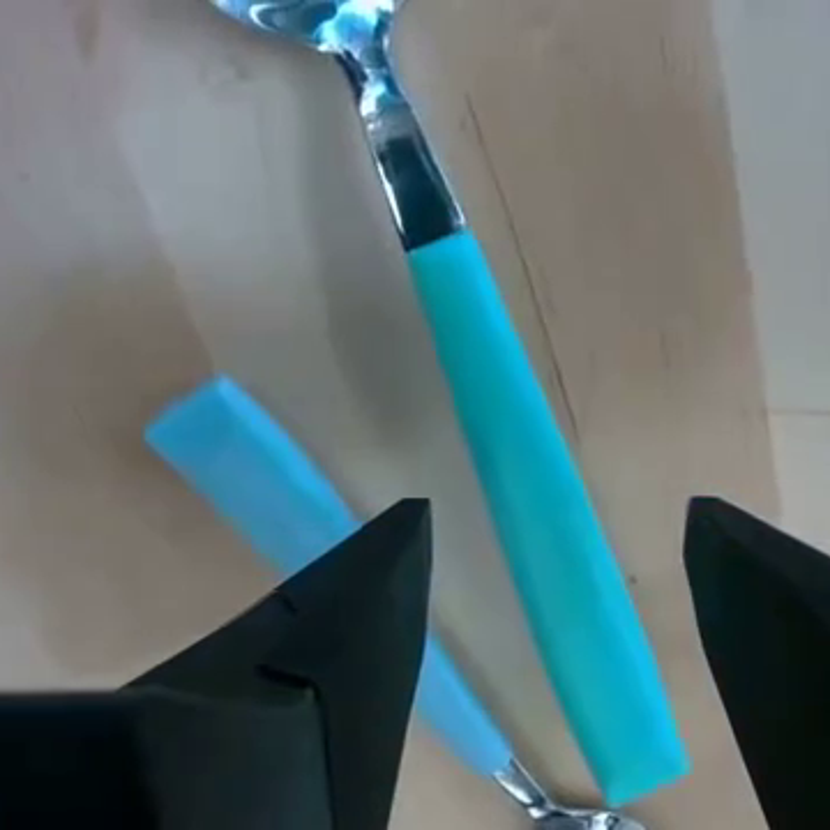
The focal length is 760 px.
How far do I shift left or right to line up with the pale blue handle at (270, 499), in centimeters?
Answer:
left by 5.0 centimeters
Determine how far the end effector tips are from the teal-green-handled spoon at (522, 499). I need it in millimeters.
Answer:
19 millimeters
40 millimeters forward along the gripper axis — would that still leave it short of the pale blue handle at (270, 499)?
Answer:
no
